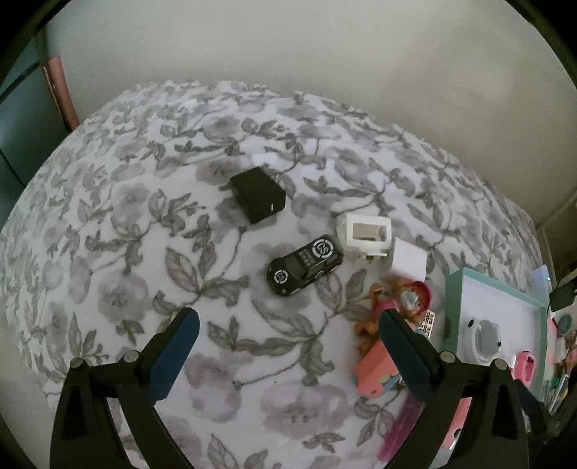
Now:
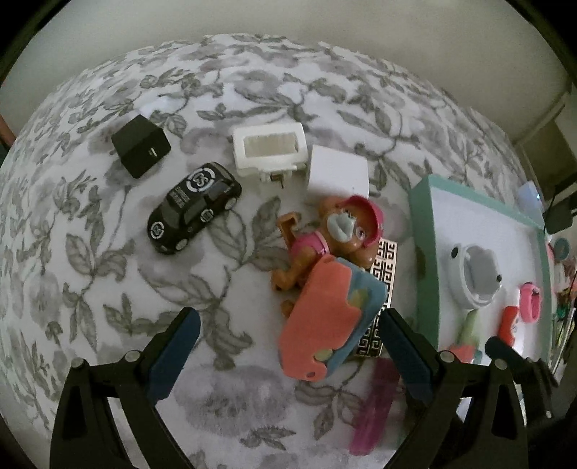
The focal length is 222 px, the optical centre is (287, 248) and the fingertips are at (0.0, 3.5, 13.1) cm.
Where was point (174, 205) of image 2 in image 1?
[302, 263]
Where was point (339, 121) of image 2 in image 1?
[408, 214]
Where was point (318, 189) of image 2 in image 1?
[396, 272]
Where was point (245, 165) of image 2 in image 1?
[351, 244]
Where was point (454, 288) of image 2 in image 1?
[466, 347]
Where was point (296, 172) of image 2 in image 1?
[383, 257]
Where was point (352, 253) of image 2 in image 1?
[411, 318]
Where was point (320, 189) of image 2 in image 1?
[397, 272]
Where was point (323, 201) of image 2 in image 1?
[397, 280]
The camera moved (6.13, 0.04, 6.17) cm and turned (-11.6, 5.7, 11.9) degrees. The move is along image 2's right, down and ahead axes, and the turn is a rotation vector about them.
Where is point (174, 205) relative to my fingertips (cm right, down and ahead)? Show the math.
In image 1: (302, 263)
Lens distortion: too large to triangulate
Estimated depth ≈ 12.1 cm
Right of the camera ≈ -6.9 cm
Down from the camera ≈ -2.6 cm
From the fingertips = (right, down, depth) - fingertips = (-6.9, -2.6, 12.1) - (0.0, 3.5, 13.1) = (-6.9, -6.1, -1.0) cm
Between the fingers? no
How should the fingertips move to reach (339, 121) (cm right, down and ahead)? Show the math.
In image 1: (408, 214)
Lens distortion: too large to triangulate
Estimated depth ≈ 18.4 cm
Right of the camera ≈ 5.0 cm
Down from the camera ≈ -12.1 cm
From the fingertips = (right, down, depth) - fingertips = (5.0, -12.1, 18.4) - (0.0, 3.5, 13.1) = (5.0, -15.6, 5.3) cm
Between the fingers? no
